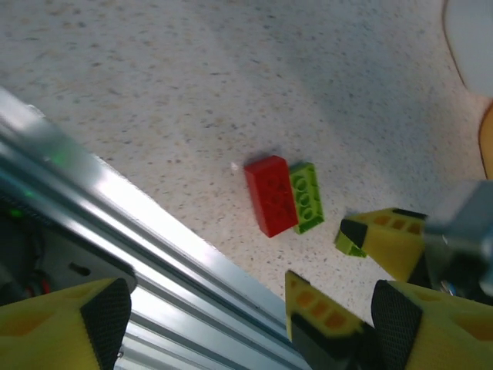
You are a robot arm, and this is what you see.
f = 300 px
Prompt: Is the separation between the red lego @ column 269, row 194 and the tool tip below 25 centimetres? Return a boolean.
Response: true

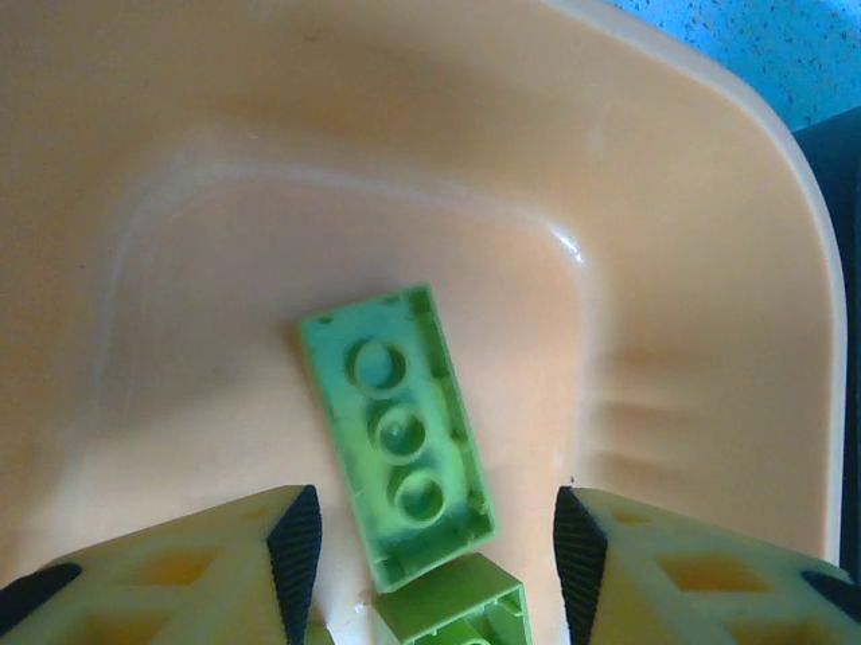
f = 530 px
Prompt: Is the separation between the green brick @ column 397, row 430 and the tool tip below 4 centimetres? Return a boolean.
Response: true

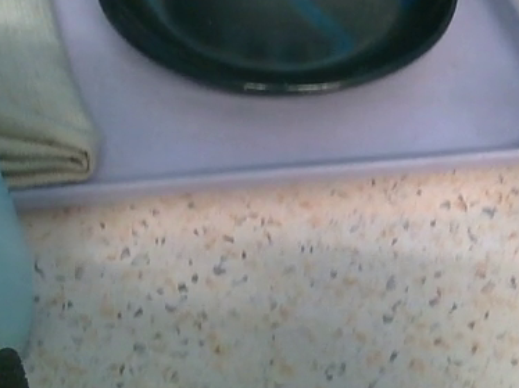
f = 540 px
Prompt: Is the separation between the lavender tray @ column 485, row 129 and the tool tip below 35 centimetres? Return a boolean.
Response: true

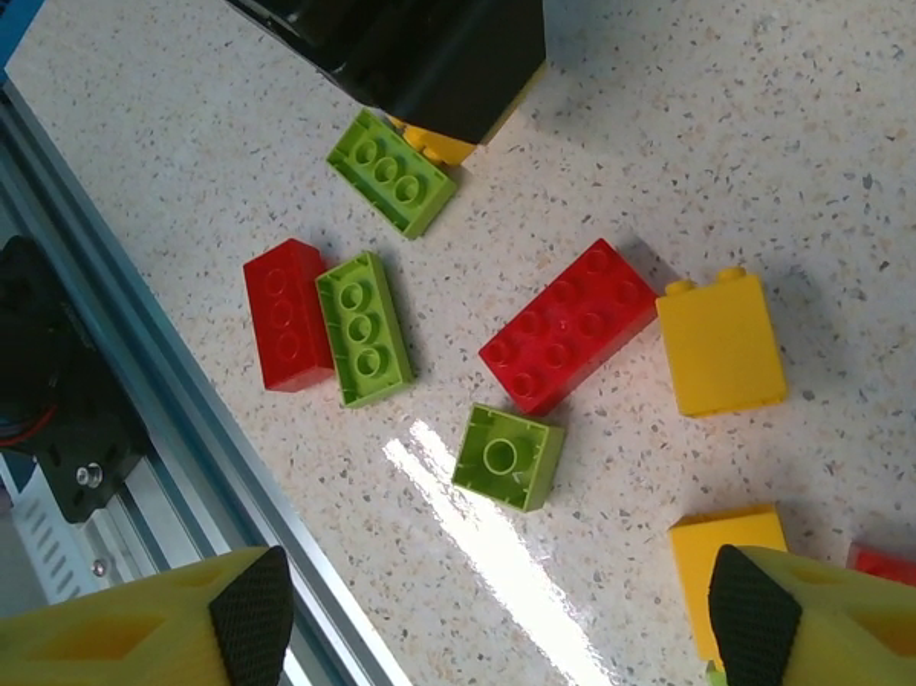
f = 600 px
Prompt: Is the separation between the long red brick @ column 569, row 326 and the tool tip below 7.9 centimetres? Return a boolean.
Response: false

